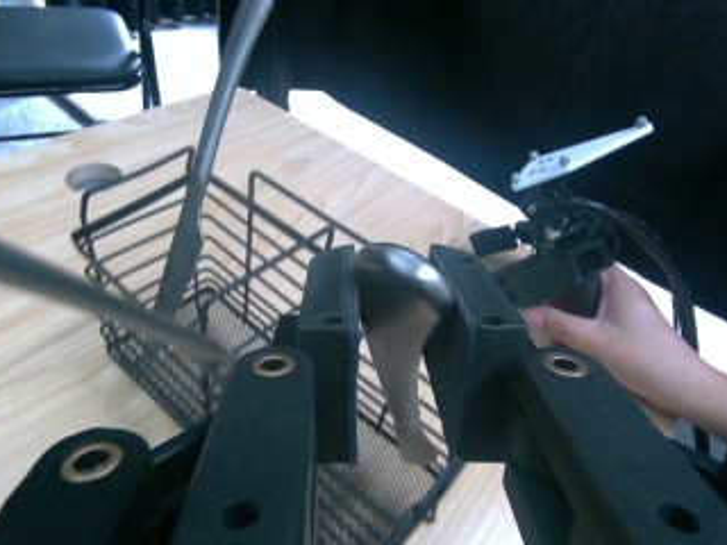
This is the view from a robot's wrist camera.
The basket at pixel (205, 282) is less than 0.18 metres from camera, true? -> No.
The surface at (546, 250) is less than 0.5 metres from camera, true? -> Yes.
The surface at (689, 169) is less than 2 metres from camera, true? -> Yes.
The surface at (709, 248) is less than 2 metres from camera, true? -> Yes.
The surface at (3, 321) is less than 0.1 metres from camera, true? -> No.
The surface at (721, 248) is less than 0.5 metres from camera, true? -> No.
